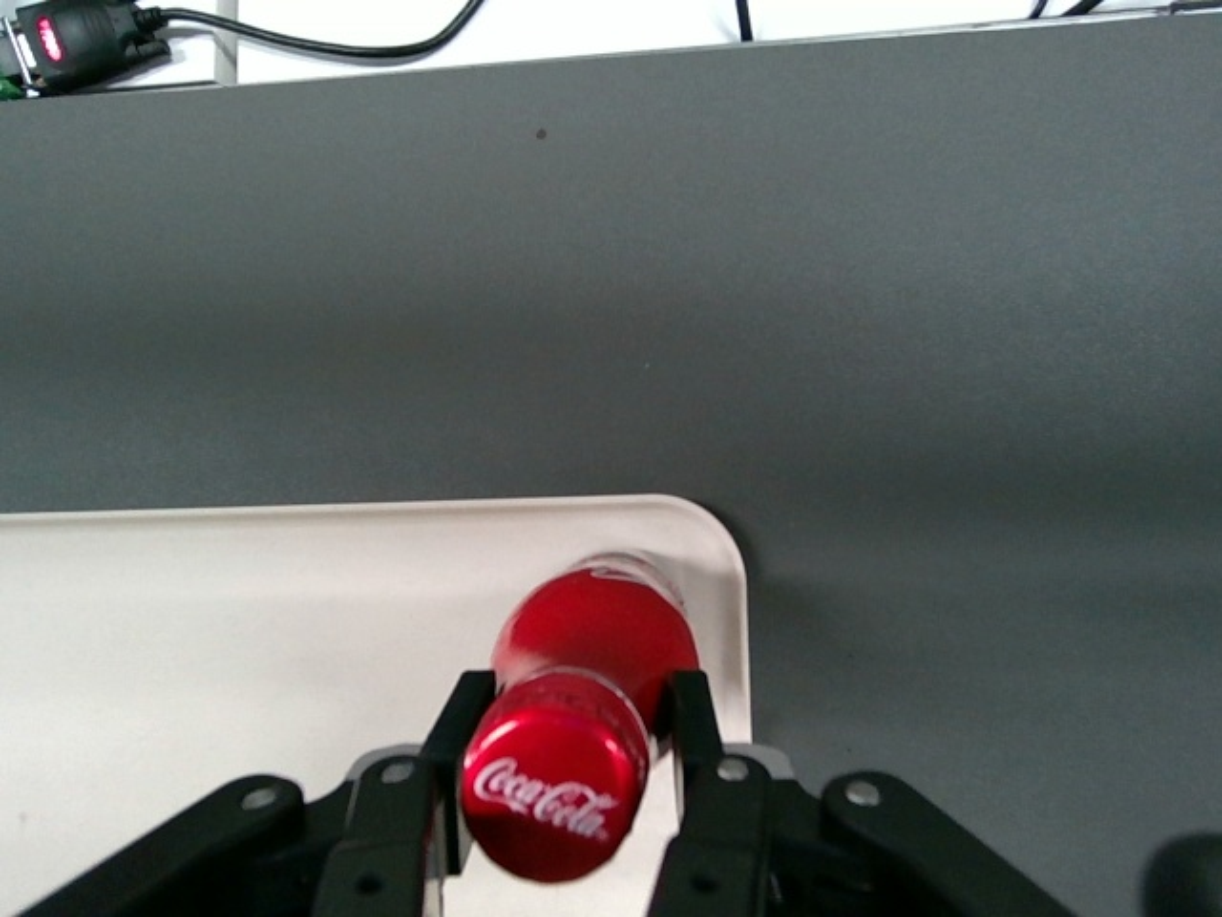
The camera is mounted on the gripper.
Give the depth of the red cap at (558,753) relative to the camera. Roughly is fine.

about 11 cm

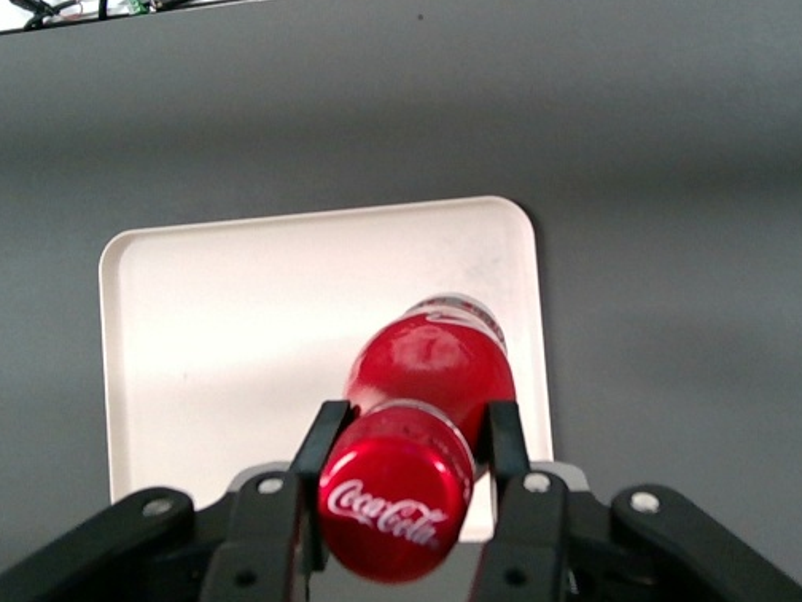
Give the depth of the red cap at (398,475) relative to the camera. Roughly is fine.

about 11 cm

